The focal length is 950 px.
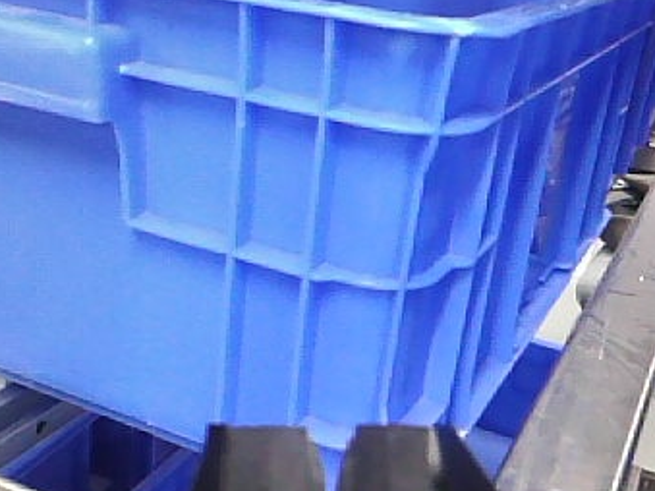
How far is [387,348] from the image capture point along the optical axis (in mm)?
289

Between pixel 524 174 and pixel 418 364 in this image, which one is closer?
pixel 418 364

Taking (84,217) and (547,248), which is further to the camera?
(547,248)

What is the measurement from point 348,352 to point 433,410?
49 millimetres

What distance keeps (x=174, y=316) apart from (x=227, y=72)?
0.085 m

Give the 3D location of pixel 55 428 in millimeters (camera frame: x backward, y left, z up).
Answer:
(-393, 110, -74)

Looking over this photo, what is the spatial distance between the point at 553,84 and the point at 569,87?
0.040m

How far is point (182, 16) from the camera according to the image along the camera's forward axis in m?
0.270

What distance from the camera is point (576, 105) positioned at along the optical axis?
42.9cm

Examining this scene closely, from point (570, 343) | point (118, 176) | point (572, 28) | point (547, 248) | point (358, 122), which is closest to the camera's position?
point (358, 122)

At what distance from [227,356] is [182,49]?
95mm

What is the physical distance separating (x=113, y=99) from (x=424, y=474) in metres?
0.204

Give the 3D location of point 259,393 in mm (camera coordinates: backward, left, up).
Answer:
(-309, 22, -47)

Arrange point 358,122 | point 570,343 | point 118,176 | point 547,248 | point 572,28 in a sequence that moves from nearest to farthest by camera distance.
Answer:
point 358,122
point 118,176
point 572,28
point 570,343
point 547,248

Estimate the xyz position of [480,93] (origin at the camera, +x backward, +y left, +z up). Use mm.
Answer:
(-275, -43, 43)

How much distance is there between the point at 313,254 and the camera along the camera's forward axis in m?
0.277

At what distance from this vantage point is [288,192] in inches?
10.94

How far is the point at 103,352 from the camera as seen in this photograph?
13.04 inches

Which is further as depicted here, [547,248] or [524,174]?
[547,248]

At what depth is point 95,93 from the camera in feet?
0.913

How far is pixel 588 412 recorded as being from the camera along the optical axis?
1.197 ft

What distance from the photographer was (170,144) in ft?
0.946

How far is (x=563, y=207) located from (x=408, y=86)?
0.845 ft
